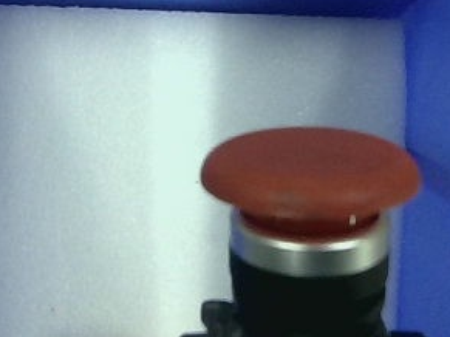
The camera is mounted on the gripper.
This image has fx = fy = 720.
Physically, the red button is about 4.3 centimetres in length.
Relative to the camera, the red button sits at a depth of 13.4 centimetres.
